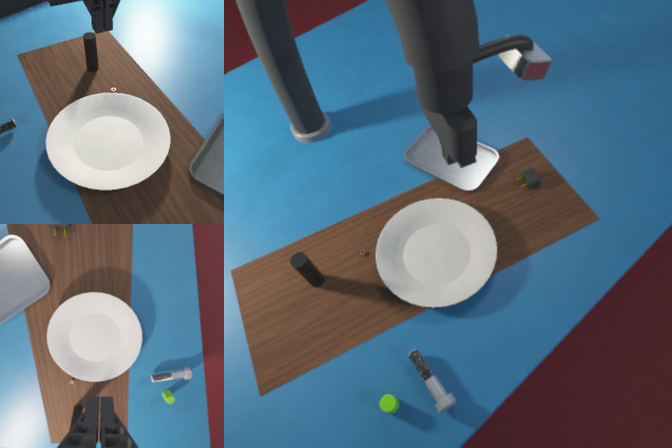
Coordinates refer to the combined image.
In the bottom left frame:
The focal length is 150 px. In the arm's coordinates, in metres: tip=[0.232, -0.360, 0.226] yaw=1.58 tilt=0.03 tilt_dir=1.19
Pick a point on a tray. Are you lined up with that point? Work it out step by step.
Tray: pixel (2, 282)
Spot straight below the gripper: (99, 323)
Error right in the image ≈ -0.211 m
Error up in the image ≈ 0.088 m
Image right, in the arm's axes = (cos(yaw), sin(yaw)) = (cos(1.58), sin(1.58)) = (-0.009, 1.000)
Image up, in the arm's axes = (-sin(yaw), cos(yaw)) = (-1.000, -0.009)
Move = error right × image right + error up × image up = -0.211 × (-0.009, 1.000) + 0.088 × (-1.000, -0.009) = (-0.086, -0.212) m
Target = tip + move = (0.232, -0.360) + (-0.086, -0.212) = (0.146, -0.572) m
Length of the move = √((-0.086)² + (-0.212)²) = 0.229 m
Lined up (within 0.02 m)? 0.229 ≥ 0.02, so no
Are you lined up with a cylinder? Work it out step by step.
Cylinder: pixel (76, 414)
Spot straight below the gripper: (99, 323)
Error right in the image ≈ -0.058 m
Error up in the image ≈ -0.245 m
Image right, in the arm's axes = (cos(yaw), sin(yaw)) = (cos(1.58), sin(1.58)) = (-0.009, 1.000)
Image up, in the arm's axes = (-sin(yaw), cos(yaw)) = (-1.000, -0.009)
Move = error right × image right + error up × image up = -0.058 × (-0.009, 1.000) + (-0.245) × (-1.000, -0.009) = (0.246, -0.056) m
Target = tip + move = (0.232, -0.360) + (0.246, -0.056) = (0.478, -0.416) m
Length of the move = √(0.246² + (-0.056)²) = 0.252 m
Lined up (within 0.02 m)? 0.252 ≥ 0.02, so no
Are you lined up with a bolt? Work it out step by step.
Bolt: pixel (173, 374)
Spot straight below the gripper: (99, 323)
Error right in the image ≈ 0.193 m
Error up in the image ≈ -0.128 m
Image right, in the arm's axes = (cos(yaw), sin(yaw)) = (cos(1.58), sin(1.58)) = (-0.009, 1.000)
Image up, in the arm's axes = (-sin(yaw), cos(yaw)) = (-1.000, -0.009)
Move = error right × image right + error up × image up = 0.193 × (-0.009, 1.000) + (-0.128) × (-1.000, -0.009) = (0.126, 0.194) m
Target = tip + move = (0.232, -0.360) + (0.126, 0.194) = (0.358, -0.166) m
Length of the move = √(0.126² + 0.194²) = 0.231 m
Lined up (within 0.02 m)? 0.231 ≥ 0.02, so no
